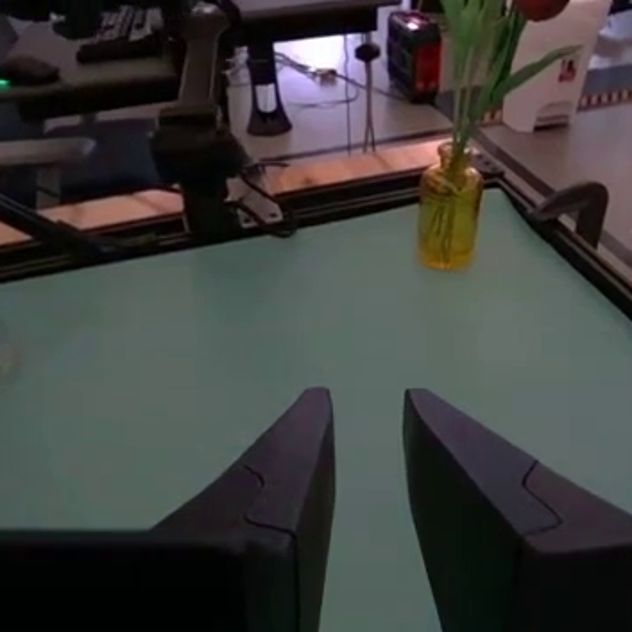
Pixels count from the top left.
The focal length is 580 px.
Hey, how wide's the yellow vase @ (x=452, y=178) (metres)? 0.063m
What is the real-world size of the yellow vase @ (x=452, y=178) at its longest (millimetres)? 119mm
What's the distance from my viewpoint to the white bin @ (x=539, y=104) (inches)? 112.0in
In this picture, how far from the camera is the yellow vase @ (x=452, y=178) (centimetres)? 58.5cm
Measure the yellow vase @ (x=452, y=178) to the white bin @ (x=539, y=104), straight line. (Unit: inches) 102.9in
